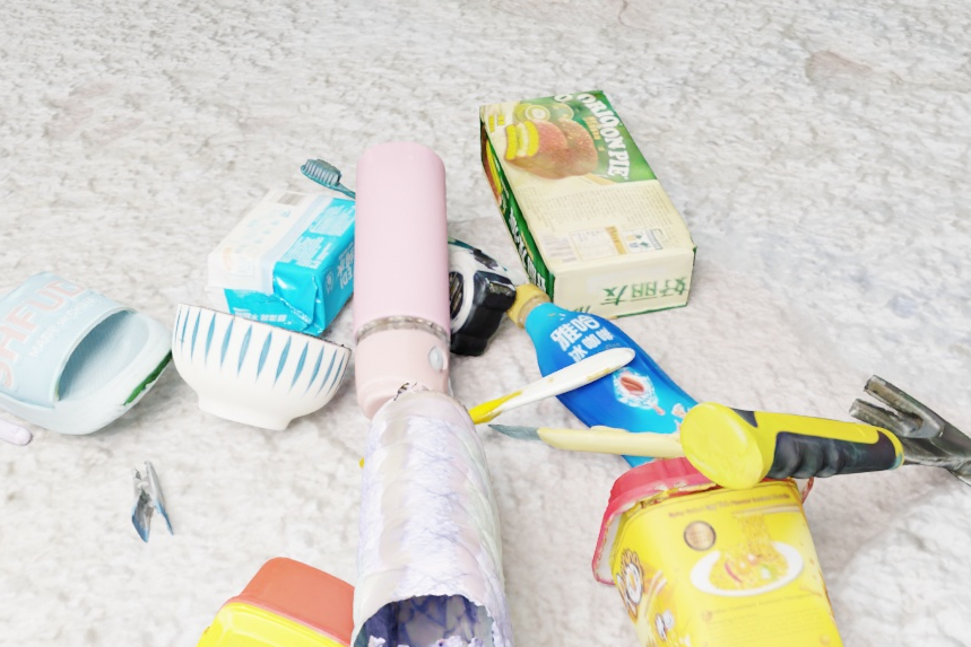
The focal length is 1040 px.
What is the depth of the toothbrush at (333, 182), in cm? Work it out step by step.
Edge pixels: (302, 166), (505, 268)
Physical span across the view: about 17.4 cm
Apparent span = sqrt((505 - 302)^2 + (268 - 166)^2) = 227 px
Depth = focal length * physical span / apparent span = 1040 * 17.4 / 227 = 79.7 cm
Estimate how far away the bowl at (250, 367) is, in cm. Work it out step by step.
Edge pixels: (171, 337), (342, 383)
Physical span across the view: about 11.7 cm
Apparent span = sqrt((342 - 171)^2 + (383 - 337)^2) = 177 px
Depth = focal length * physical span / apparent span = 1040 * 11.7 / 177 = 68.7 cm
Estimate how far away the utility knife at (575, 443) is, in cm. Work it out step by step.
Edge pixels: (493, 429), (682, 447)
Physical span across the view: about 11.5 cm
Apparent span = sqrt((682 - 493)^2 + (447 - 429)^2) = 190 px
Depth = focal length * physical span / apparent span = 1040 * 11.5 / 190 = 62.9 cm
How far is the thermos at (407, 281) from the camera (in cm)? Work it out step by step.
Edge pixels: (389, 142), (396, 396)
Physical span across the view: about 17.5 cm
Apparent span = sqrt((396 - 389)^2 + (396 - 142)^2) = 254 px
Depth = focal length * physical span / apparent span = 1040 * 17.5 / 254 = 71.7 cm
